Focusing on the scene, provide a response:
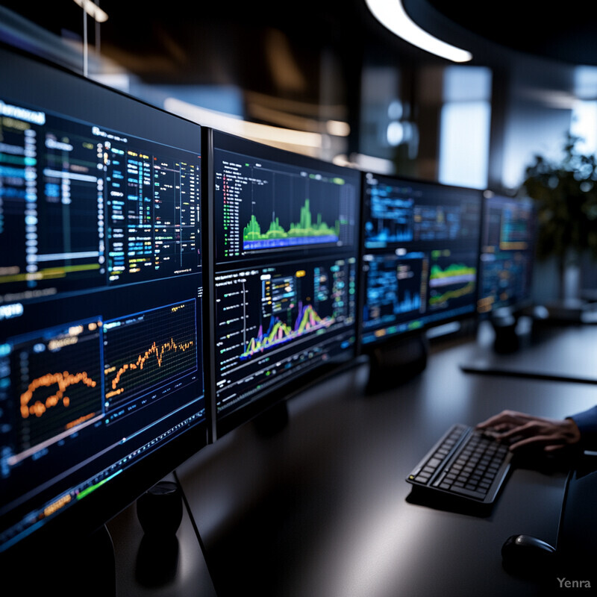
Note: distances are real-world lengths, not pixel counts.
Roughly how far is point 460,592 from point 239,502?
367mm

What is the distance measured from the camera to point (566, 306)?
2.66 meters

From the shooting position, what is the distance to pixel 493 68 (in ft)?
9.48

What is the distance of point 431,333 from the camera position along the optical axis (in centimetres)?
225

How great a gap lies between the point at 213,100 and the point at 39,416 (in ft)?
5.58

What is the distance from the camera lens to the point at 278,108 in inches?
92.9

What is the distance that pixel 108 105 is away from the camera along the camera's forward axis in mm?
612

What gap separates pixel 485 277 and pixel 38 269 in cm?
194

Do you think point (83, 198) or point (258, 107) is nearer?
point (83, 198)

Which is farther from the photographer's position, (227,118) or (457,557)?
(227,118)

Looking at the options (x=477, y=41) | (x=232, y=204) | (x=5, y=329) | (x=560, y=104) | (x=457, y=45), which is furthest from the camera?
(x=560, y=104)

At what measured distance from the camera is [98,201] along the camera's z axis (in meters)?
0.60

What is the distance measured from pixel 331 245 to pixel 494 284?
120 centimetres

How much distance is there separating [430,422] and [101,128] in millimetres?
991

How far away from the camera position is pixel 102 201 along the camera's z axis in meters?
0.60

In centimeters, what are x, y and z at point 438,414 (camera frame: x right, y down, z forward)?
(34, 28, 135)

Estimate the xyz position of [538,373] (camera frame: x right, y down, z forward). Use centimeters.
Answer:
(74, 23, 171)

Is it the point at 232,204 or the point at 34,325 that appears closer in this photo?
the point at 34,325

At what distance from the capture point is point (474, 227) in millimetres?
2059

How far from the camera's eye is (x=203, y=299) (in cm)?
85

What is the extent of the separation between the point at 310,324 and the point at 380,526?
484 mm

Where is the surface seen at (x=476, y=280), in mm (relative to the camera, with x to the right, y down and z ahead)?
(679, -67, 2111)

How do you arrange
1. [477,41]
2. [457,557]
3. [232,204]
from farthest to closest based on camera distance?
[477,41] → [232,204] → [457,557]
